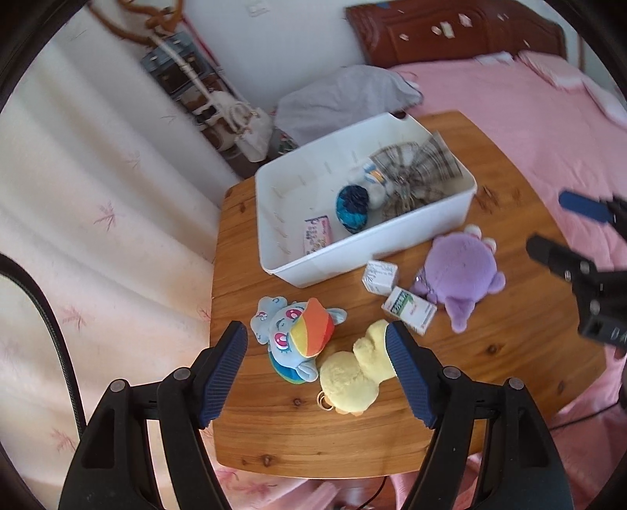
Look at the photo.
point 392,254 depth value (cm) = 33.2
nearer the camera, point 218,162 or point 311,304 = point 311,304
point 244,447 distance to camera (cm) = 28.3
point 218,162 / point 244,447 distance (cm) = 69.1
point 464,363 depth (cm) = 23.0
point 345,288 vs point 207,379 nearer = point 207,379
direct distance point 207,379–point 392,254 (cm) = 30.6
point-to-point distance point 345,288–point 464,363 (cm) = 19.3
